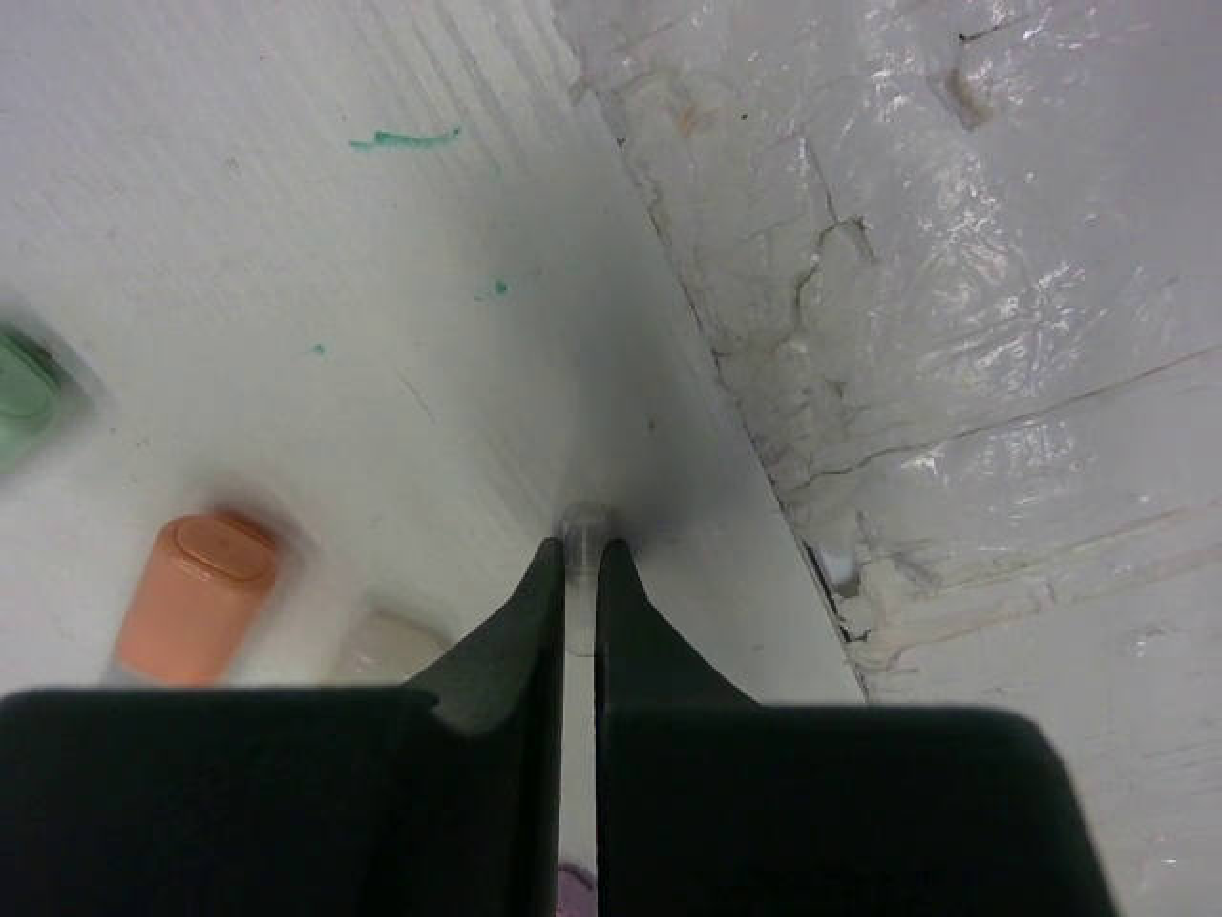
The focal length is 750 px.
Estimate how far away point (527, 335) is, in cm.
12.7
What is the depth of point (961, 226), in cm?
10.6
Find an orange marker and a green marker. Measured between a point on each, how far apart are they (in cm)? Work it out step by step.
Orange marker: pixel (210, 572), depth ≈ 14.2 cm
Green marker: pixel (27, 386), depth ≈ 13.1 cm
Gap across the image ≈ 4.4 cm
Depth gap = 14.2 - 13.1 = 1.1 cm
Distance = √(gap across the image² + depth gap²) = √(4.4² + 1.1²) = 4.5 cm
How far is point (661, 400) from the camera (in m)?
0.131
